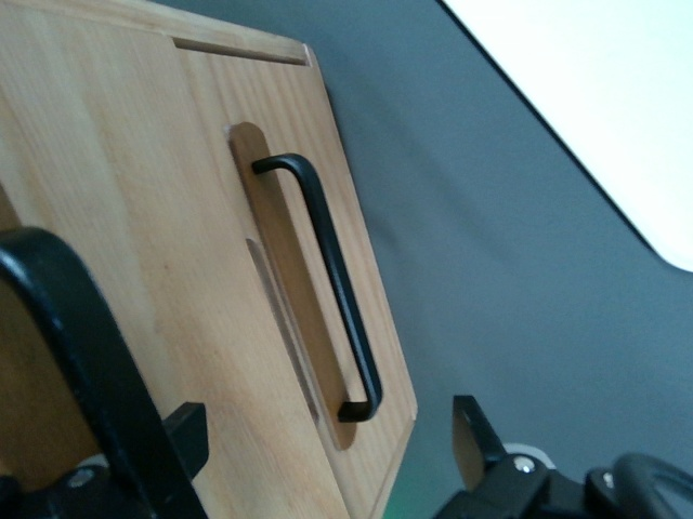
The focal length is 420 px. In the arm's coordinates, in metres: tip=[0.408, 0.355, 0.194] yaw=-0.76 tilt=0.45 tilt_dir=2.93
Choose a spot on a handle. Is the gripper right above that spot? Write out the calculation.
Handle: pixel (352, 411)
Spot straight below the gripper: (440, 238)
Offset right in the image ≈ -0.026 m
Offset up in the image ≈ -0.080 m
Image right, in the arm's axes = (cos(yaw), sin(yaw)) = (cos(-0.76), sin(-0.76)) = (0.725, -0.689)
Image up, in the arm's axes = (-sin(yaw), cos(yaw)) = (0.689, 0.725)
Move = offset right * image right + offset up * image up = -0.026 * (0.725, -0.689) + (-0.080) * (0.689, 0.725) = (-0.074, -0.040) m
Goal = tip + move = (0.408, 0.355) + (-0.074, -0.040) = (0.334, 0.315) m
Length of the move = sqrt((-0.074)^2 + (-0.040)^2) = 0.084 m
Lined up (within 0.02 m)? 0.084 >= 0.02, so no
